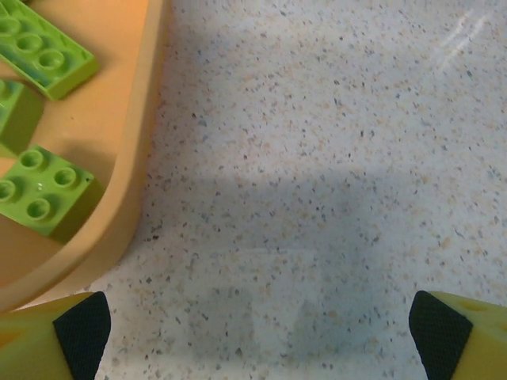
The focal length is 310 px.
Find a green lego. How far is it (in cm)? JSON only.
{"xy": [50, 195], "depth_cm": 12.7}
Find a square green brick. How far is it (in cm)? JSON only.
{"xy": [21, 107], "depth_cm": 14.5}
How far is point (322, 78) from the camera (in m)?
0.198
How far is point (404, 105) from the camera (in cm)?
19.7
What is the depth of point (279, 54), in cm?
20.2
